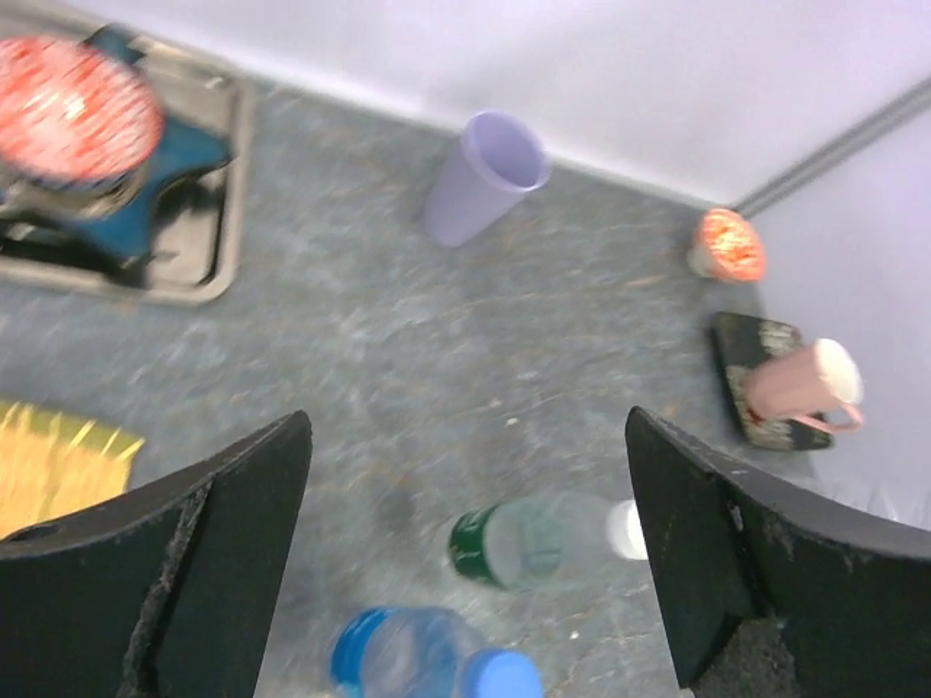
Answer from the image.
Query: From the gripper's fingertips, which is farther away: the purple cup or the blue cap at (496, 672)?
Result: purple cup
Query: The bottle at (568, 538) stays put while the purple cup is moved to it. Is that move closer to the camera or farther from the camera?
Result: closer
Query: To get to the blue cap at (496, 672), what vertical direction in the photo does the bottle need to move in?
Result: down
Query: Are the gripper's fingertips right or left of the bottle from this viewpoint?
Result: left
